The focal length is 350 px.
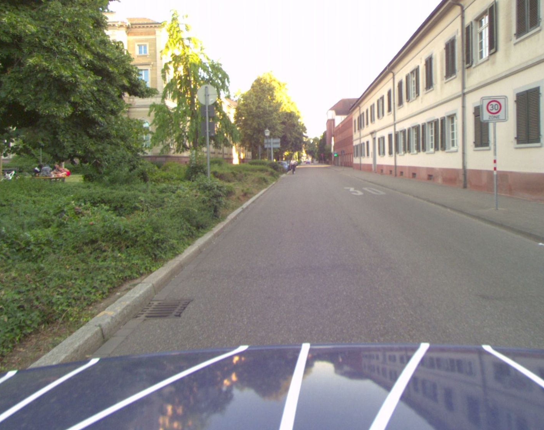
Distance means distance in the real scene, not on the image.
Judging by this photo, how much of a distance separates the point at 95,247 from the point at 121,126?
8.42 meters

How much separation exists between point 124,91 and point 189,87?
32.8 m

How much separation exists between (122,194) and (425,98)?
1645 cm

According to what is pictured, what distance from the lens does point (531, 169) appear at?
9700mm

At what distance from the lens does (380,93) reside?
29428 millimetres

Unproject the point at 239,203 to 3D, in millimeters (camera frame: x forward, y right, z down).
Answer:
(12875, -1117, -476)

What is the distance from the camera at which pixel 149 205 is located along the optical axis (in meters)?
7.93

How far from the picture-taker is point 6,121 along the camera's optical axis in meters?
10.0

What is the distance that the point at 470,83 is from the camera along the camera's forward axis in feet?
42.7

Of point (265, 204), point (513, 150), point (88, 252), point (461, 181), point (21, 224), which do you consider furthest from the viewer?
point (461, 181)

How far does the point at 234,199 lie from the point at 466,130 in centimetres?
995

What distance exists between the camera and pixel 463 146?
13783mm

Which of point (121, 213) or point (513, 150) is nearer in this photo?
point (121, 213)

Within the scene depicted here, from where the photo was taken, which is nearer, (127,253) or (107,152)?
(127,253)

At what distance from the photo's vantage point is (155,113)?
43.3 m

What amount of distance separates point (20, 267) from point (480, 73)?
14.5m

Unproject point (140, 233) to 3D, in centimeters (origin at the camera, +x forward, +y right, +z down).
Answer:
(566, -196, 25)

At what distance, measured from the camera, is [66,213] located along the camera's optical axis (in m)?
6.48

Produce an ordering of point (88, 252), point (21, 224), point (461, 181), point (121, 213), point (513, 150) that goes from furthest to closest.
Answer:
point (461, 181) → point (513, 150) → point (121, 213) → point (21, 224) → point (88, 252)

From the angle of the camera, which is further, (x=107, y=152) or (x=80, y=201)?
(x=107, y=152)

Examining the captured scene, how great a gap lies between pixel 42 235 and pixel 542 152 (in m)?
11.8

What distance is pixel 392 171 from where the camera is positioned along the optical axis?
2717 cm

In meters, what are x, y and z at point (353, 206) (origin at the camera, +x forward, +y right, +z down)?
(12.08, 2.86, -0.33)
